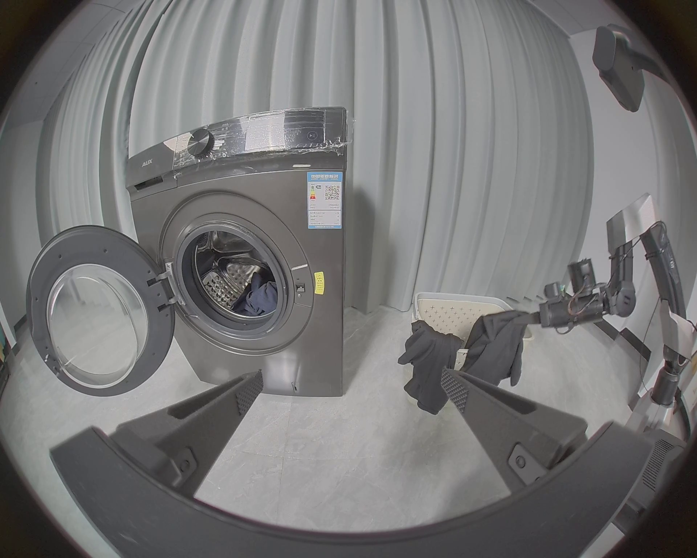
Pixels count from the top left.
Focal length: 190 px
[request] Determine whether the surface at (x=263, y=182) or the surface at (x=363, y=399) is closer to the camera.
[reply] surface at (x=263, y=182)
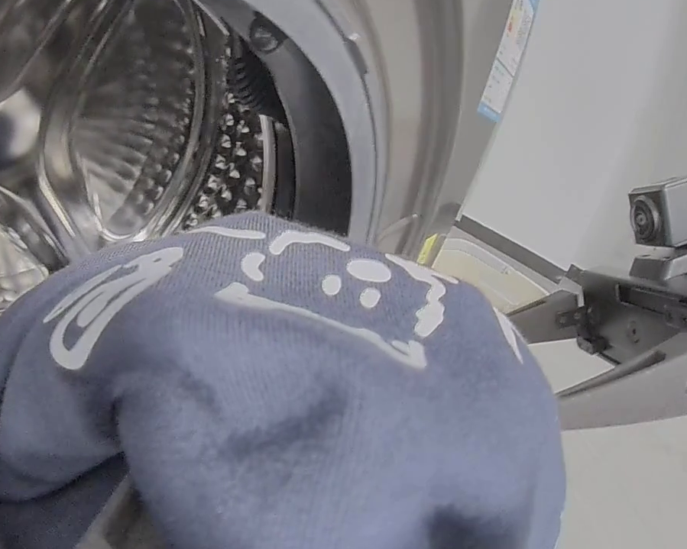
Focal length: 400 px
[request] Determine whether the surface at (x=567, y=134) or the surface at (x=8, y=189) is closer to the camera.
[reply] surface at (x=8, y=189)
